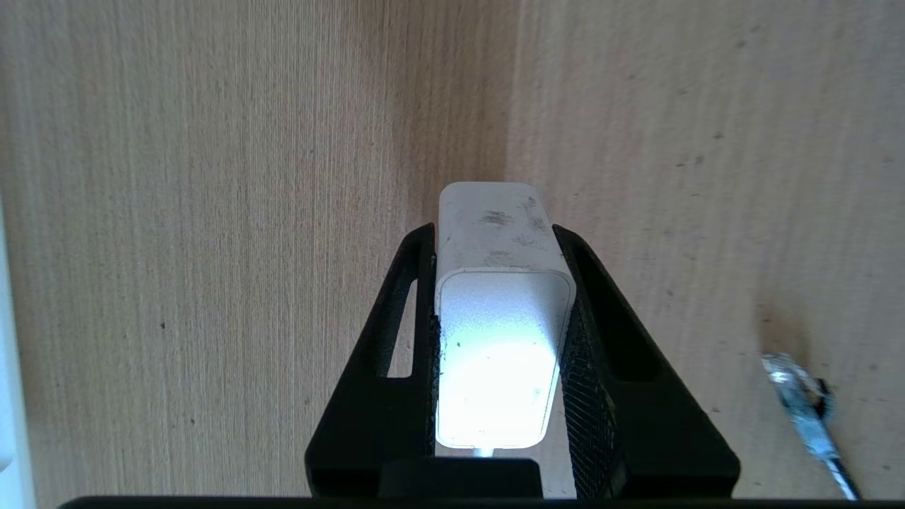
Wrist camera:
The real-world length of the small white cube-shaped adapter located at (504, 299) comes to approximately 69 mm.
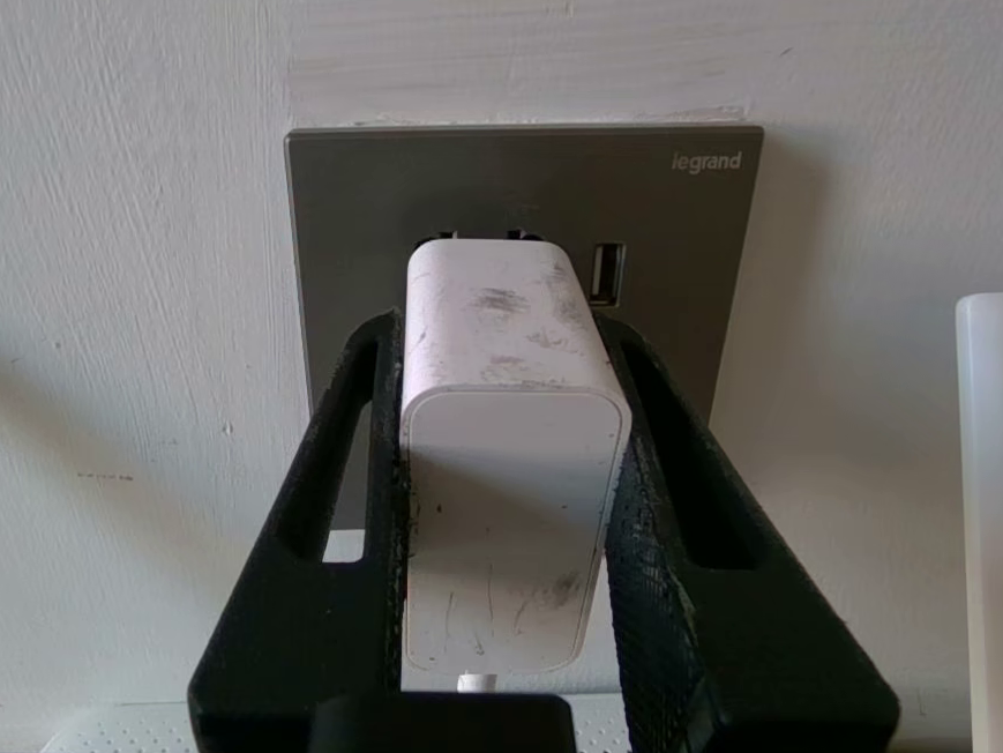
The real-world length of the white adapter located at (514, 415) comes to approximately 70 mm.
